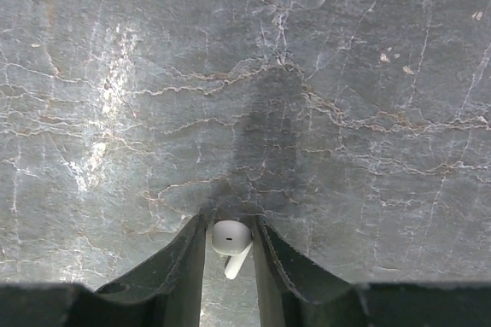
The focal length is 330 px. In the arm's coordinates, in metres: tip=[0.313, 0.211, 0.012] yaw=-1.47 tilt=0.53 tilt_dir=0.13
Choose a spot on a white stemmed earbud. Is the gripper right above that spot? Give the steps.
White stemmed earbud: pixel (231, 236)
Going straight down, the gripper lands at: (229, 223)
Error right in the image ≈ 0.002 m
Error up in the image ≈ -0.004 m
Image right, in the arm's axes = (cos(yaw), sin(yaw)) = (cos(-1.47), sin(-1.47)) = (0.101, -0.995)
Image up, in the arm's axes = (-sin(yaw), cos(yaw)) = (0.995, 0.101)
Move = error right × image right + error up × image up = 0.002 × (0.101, -0.995) + (-0.004) × (0.995, 0.101) = (-0.004, -0.002) m
New position = tip + move = (0.313, 0.211) + (-0.004, -0.002) = (0.309, 0.209) m
Length of the move = √((-0.004)² + (-0.002)²) = 0.004 m
Lined up (within 0.02 m)? 0.004 < 0.02, so yes
